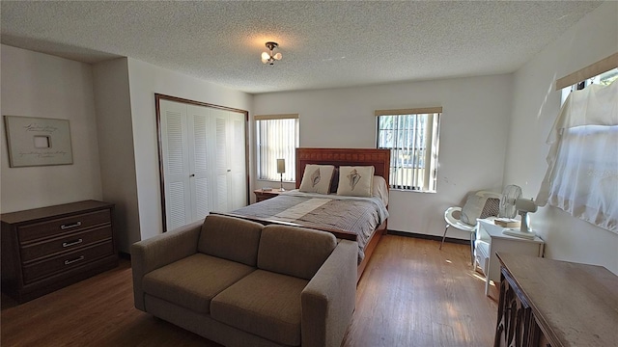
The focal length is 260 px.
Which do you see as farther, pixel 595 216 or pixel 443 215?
pixel 443 215

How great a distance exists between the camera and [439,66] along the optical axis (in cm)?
301

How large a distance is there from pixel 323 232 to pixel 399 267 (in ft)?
4.98

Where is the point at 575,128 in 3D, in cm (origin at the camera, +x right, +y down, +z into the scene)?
(189, -32, 183)

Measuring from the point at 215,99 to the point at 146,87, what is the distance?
1.13 metres

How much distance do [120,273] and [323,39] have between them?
3196 mm

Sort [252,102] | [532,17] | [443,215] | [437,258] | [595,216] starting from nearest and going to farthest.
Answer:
[595,216], [532,17], [437,258], [443,215], [252,102]

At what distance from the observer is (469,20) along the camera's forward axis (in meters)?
1.93

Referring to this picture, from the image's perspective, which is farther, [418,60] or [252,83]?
[252,83]

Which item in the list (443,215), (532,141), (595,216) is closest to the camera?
(595,216)

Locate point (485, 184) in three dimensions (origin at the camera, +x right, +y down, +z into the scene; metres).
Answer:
(2.39, 0.15, 3.51)

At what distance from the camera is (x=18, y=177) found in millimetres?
2562

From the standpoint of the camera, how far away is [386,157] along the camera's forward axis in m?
3.87

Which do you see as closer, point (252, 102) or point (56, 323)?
point (56, 323)

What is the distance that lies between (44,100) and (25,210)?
1.15m

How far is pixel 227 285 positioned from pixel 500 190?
3.60m

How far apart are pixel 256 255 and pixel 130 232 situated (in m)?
2.02

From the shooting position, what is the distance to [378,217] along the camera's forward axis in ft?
10.2

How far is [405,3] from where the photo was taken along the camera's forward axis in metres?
1.70

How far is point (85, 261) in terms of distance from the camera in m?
2.67

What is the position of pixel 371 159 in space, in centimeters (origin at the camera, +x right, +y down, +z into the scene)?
(95, -21, 395)

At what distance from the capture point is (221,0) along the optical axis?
1.69m

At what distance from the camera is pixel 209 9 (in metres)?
1.80
